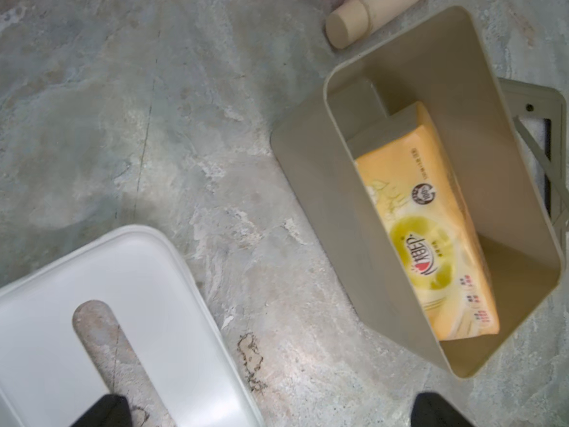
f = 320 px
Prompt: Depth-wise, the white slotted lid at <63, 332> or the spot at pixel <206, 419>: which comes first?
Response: the white slotted lid at <63, 332>

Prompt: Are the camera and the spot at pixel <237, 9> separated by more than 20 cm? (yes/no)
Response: yes

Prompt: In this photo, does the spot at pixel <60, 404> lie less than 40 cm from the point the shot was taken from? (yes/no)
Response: yes

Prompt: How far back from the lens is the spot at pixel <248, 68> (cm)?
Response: 24.0 cm

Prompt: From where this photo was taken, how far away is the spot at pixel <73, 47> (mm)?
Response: 199 mm

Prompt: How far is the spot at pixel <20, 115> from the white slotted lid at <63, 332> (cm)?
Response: 12.4 cm

